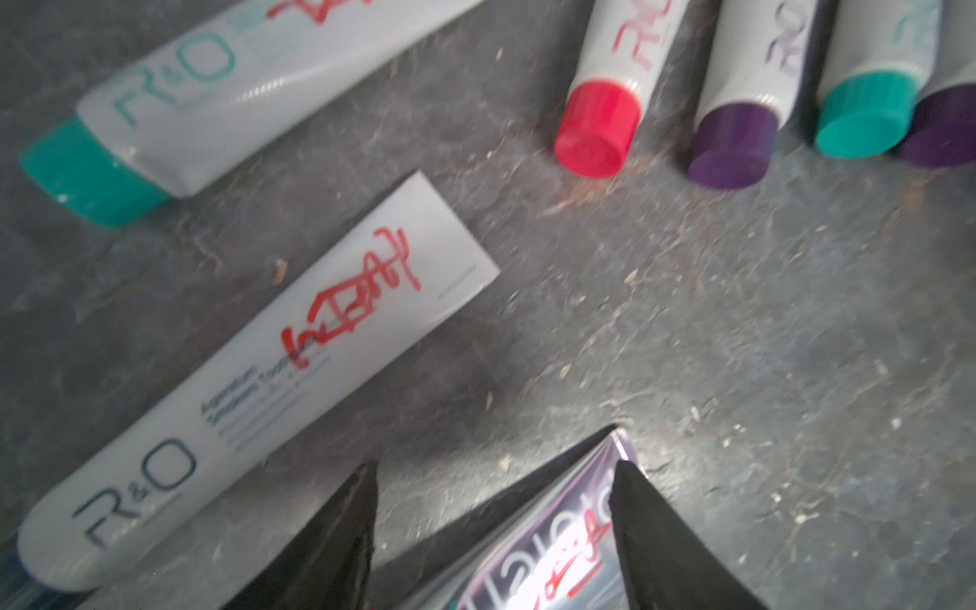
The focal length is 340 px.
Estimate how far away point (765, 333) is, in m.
0.152
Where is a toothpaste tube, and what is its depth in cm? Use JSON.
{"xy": [632, 30], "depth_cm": 12.1}
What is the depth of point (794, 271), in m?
0.155
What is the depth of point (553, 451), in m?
0.139
